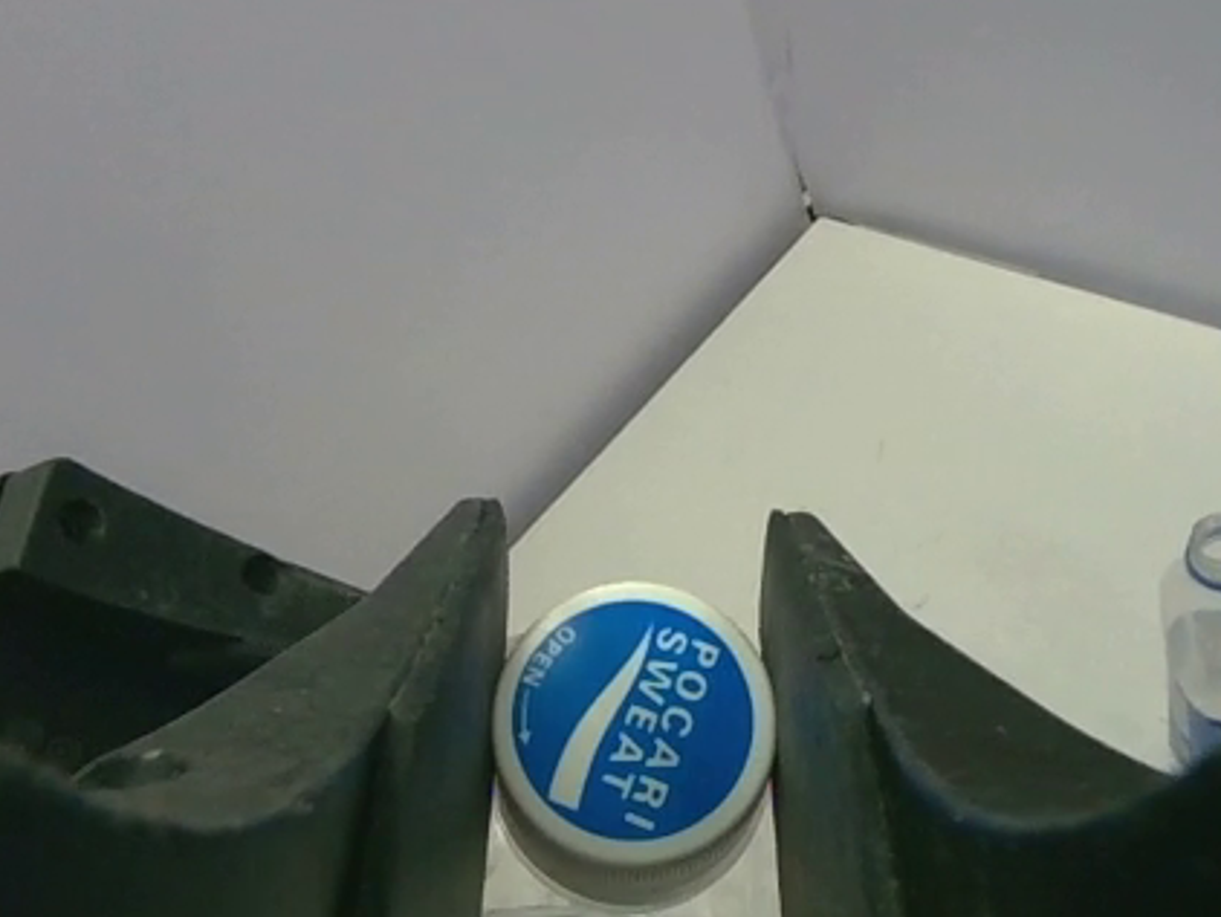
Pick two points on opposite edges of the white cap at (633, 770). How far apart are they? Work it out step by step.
Real span: about 3.0 cm
Endpoints: (633, 582), (633, 906)
Apparent span = 906 - 582 = 324 px
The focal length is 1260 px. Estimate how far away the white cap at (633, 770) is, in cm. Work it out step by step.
Distance = focal length * real span / apparent span = 1260 * 3.0 / 324 = 11.7 cm
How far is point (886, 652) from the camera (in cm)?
9.7
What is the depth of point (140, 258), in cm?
67.3
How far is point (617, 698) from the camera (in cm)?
12.2
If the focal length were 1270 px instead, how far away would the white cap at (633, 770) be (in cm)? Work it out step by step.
Distance = focal length * real span / apparent span = 1270 * 3.0 / 324 = 11.8 cm
